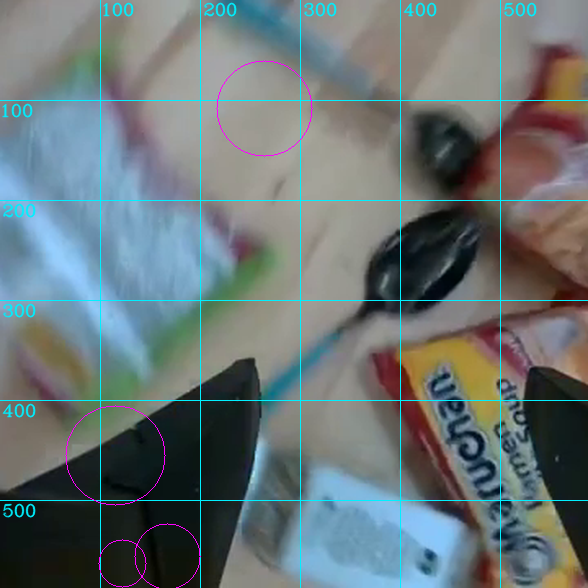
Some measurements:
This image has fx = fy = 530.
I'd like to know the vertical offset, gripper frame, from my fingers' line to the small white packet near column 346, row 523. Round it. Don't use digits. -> Ten centimetres down.
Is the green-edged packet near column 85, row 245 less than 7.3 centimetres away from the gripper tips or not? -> No.
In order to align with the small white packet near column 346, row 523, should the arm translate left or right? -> Left.
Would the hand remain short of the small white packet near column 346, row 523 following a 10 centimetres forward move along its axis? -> No.
